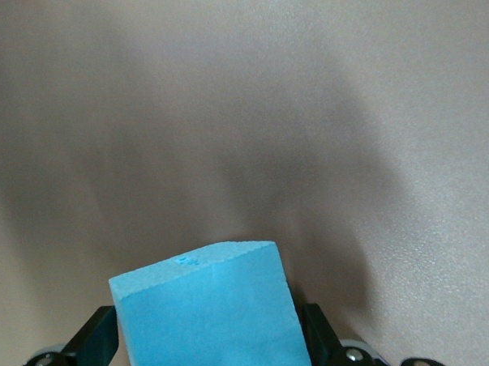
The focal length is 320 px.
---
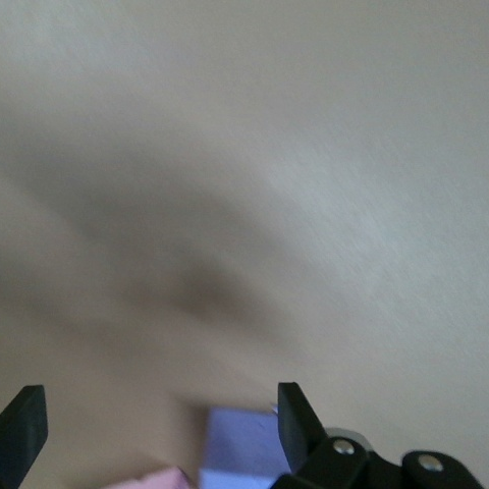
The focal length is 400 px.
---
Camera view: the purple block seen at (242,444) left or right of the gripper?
Right.
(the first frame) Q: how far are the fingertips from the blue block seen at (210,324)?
About 5 cm.
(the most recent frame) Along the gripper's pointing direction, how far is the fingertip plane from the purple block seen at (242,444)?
About 4 cm.
